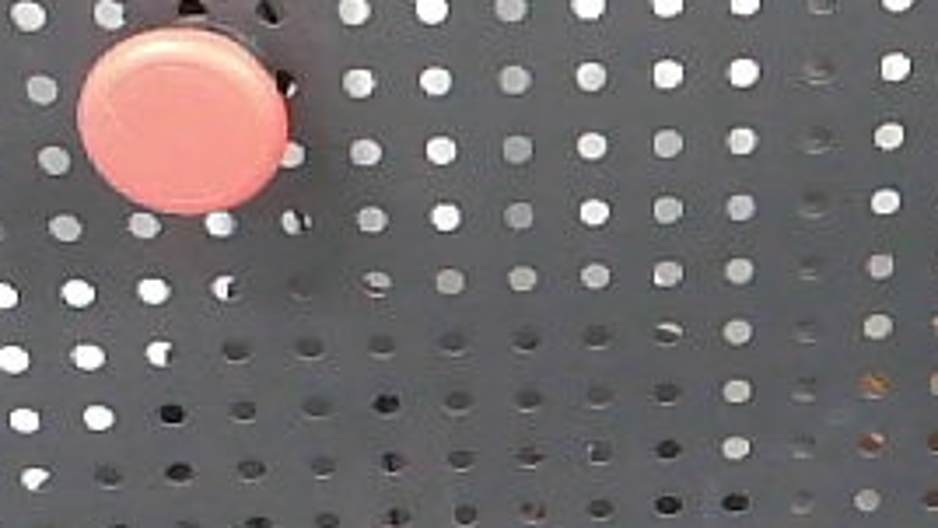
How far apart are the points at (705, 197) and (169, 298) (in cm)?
11.8
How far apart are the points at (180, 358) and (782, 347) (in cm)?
13.3
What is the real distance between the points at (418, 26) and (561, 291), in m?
0.069
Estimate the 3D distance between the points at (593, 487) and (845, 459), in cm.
5.9
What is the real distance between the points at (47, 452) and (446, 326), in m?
0.096
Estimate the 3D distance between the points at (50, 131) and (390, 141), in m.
0.069
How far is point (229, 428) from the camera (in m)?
0.387
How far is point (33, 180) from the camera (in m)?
0.358
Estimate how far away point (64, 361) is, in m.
0.377
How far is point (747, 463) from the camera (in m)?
0.401
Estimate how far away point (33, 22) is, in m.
0.343
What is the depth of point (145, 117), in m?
0.327
